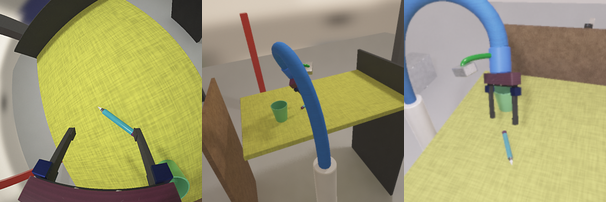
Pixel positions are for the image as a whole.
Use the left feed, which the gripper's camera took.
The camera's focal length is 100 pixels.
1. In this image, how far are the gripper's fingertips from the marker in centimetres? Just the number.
9
